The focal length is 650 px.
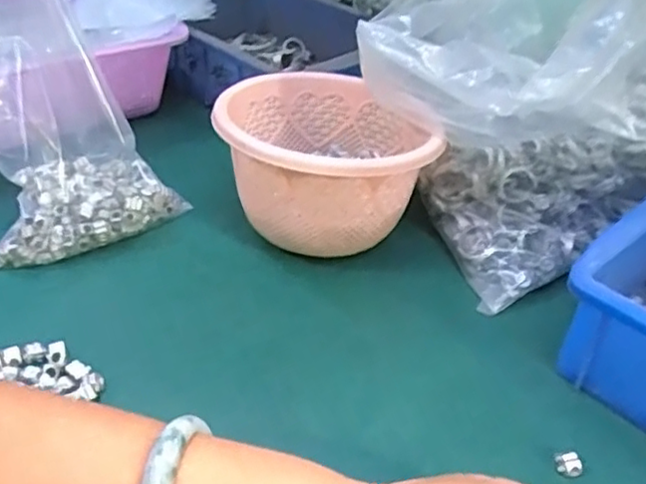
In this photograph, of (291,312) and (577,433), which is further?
(291,312)

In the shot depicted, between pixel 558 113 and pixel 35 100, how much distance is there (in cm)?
38.4

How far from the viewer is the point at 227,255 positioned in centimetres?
44.6

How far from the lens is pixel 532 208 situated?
434 millimetres

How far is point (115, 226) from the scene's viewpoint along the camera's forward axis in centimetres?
43.7

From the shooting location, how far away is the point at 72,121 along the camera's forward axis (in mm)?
539

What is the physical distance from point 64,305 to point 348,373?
0.18 metres

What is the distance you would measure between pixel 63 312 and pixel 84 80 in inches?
8.22

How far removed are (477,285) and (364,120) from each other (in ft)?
0.51

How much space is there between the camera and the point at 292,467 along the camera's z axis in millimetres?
233

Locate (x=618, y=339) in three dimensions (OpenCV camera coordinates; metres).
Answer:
(0.150, 0.049, 0.329)

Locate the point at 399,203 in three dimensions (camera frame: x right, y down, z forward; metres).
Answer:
(0.051, -0.025, 0.432)

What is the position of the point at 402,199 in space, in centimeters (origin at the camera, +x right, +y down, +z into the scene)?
(5.3, -2.8, 43.3)

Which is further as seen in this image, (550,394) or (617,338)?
(550,394)

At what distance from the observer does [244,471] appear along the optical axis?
0.23m

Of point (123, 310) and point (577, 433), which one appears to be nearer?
point (577, 433)

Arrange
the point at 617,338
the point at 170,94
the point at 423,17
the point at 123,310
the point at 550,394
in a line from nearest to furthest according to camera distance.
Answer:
1. the point at 617,338
2. the point at 550,394
3. the point at 123,310
4. the point at 423,17
5. the point at 170,94

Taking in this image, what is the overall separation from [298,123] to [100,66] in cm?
17.3

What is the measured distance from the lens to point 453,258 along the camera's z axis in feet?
1.49

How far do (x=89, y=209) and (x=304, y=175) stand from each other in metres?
0.15

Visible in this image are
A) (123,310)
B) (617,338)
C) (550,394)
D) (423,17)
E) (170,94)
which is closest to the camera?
(617,338)

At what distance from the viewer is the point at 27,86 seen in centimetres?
49.0

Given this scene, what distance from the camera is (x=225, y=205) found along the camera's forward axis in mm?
506
